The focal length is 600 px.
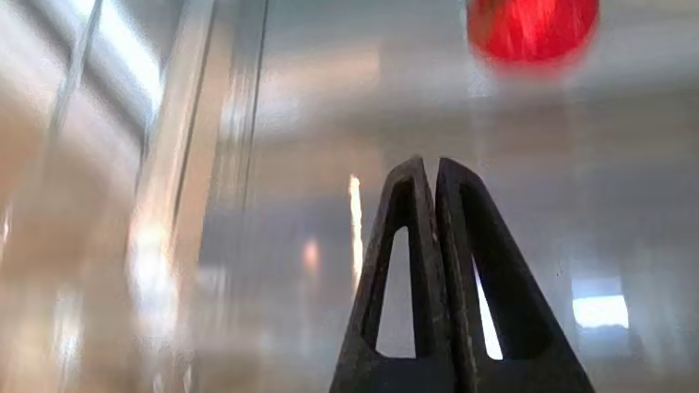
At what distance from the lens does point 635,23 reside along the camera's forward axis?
423 millimetres

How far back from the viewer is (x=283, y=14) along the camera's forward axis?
0.498m

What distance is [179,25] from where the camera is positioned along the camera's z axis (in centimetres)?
46.2

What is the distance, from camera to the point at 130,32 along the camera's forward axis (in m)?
0.431

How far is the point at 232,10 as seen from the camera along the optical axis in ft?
1.584

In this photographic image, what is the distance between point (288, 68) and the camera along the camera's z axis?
1.558 feet

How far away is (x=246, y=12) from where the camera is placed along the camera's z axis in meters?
0.487
